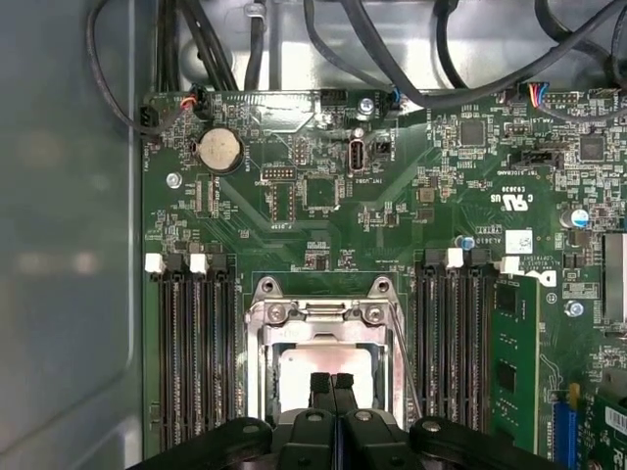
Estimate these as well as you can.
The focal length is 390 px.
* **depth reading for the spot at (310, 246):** 7.5 inches.
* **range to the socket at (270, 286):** 7.5 inches.
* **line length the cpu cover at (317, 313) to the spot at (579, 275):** 5.0 inches.
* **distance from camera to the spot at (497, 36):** 7.9 inches.
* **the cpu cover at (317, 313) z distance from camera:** 7.2 inches.
